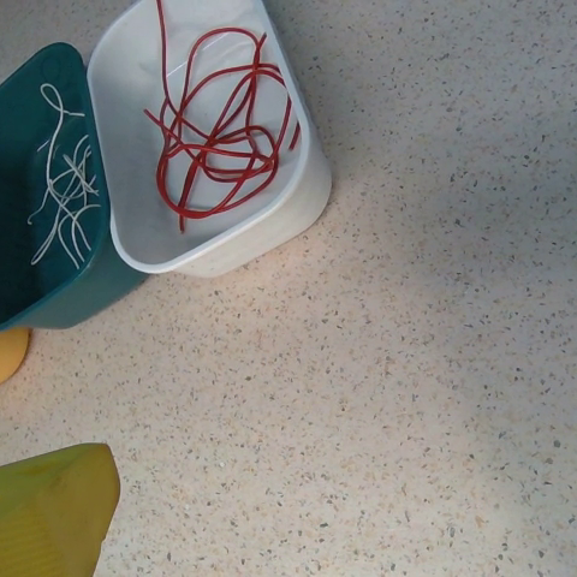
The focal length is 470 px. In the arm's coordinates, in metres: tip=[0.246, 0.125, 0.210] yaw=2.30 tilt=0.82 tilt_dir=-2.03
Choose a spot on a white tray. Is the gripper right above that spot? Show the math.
White tray: at (281, 204)
Going straight down, the gripper lands at: (480, 443)
Error right in the picture ≈ -0.096 m
Error up in the picture ≈ 0.139 m
Picture right, in the arm's axes = (cos(yaw), sin(yaw)) = (cos(2.30), sin(2.30)) = (-0.666, 0.746)
Picture up, in the arm's axes = (-sin(yaw), cos(yaw)) = (-0.746, -0.666)
Move = error right × picture right + error up × picture up = -0.096 × (-0.666, 0.746) + 0.139 × (-0.746, -0.666) = (-0.040, -0.164) m
Goal = tip + move = (0.246, 0.125) + (-0.040, -0.164) = (0.206, -0.039) m
Length of the move = √((-0.040)² + (-0.164)²) = 0.169 m
Lined up (within 0.02 m)? 0.169 ≥ 0.02, so no
